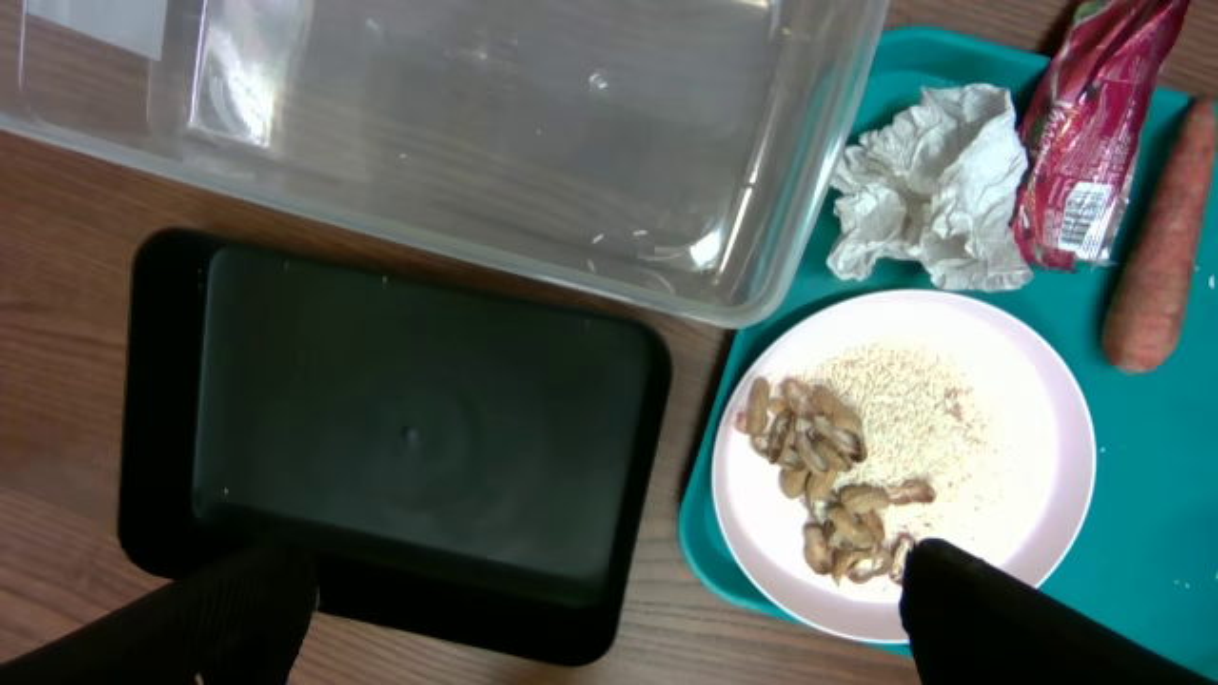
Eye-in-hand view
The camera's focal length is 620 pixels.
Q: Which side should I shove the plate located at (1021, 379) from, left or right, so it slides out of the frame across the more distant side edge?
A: right
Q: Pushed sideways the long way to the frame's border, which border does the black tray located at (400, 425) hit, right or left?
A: right
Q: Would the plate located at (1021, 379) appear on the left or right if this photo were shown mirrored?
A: left
